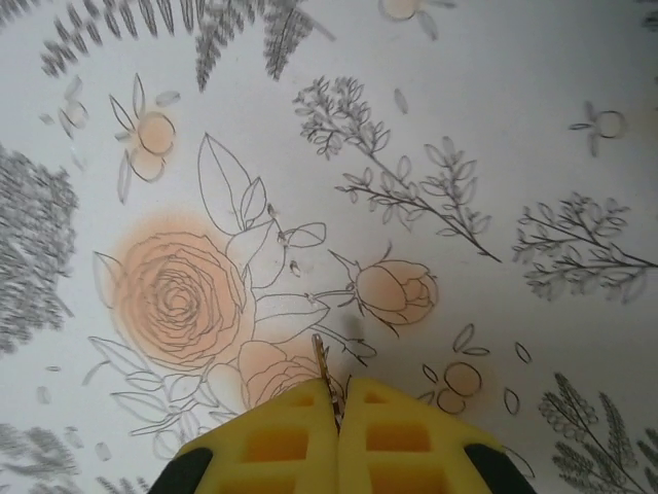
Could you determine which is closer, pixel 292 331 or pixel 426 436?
pixel 426 436

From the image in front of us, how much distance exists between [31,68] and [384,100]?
9.6 centimetres

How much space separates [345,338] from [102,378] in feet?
0.239

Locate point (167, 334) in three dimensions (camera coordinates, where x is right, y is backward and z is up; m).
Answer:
(-0.045, -0.109, -0.024)

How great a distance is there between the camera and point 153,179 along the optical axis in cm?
10.5

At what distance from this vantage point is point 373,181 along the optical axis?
94 mm

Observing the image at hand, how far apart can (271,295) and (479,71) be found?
71mm

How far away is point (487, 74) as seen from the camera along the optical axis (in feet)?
0.284

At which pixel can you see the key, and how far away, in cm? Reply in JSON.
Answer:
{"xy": [323, 360], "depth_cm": 10.1}

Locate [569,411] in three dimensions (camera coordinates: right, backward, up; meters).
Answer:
(0.054, -0.091, -0.038)

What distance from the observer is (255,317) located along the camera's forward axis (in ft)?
0.339

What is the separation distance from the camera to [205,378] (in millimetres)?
108

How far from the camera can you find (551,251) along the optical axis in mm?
88

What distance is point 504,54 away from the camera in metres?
0.086

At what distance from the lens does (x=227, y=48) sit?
9.7 cm

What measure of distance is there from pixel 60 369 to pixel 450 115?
12.8 centimetres

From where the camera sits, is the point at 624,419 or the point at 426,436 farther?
the point at 624,419
